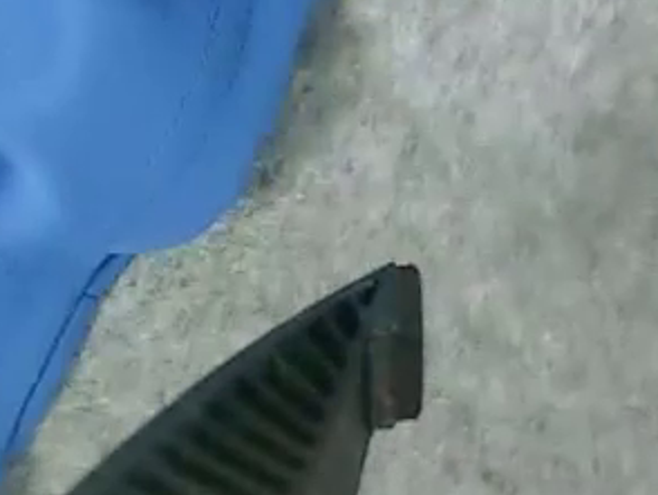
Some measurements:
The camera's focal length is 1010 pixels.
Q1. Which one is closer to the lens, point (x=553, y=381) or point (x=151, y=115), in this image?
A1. point (x=151, y=115)

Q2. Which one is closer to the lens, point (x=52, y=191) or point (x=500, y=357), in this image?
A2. point (x=52, y=191)

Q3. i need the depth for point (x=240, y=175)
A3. around 20.0 centimetres

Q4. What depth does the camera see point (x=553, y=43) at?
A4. around 20.8 centimetres

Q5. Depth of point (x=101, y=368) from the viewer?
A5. around 21.9 centimetres

